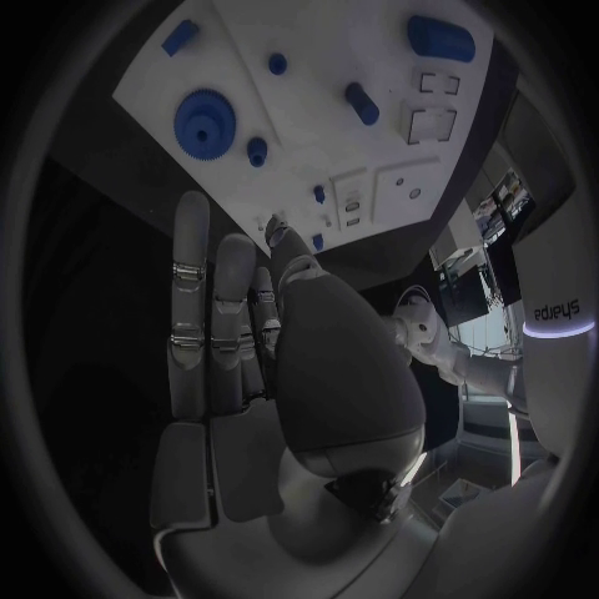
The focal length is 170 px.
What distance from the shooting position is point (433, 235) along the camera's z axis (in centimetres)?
36.8

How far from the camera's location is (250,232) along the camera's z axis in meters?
0.274

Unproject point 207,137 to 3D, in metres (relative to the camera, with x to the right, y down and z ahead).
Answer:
(-0.081, -0.118, 0.114)

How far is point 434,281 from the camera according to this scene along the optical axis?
1.254 m

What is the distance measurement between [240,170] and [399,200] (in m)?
0.258

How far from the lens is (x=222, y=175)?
17.1 cm

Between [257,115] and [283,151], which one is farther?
[283,151]

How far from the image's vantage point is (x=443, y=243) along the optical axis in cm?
114.4

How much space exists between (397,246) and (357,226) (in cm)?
19.2

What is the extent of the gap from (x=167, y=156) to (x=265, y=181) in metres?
0.125

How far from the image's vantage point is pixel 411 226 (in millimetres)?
326

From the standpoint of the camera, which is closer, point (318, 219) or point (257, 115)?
point (257, 115)

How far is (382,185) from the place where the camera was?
8.32 inches

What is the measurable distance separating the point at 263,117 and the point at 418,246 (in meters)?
0.494

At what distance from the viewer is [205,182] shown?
0.173 metres

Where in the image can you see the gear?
(206, 121)

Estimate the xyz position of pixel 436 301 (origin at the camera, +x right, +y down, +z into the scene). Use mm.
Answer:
(1276, 20, 1215)
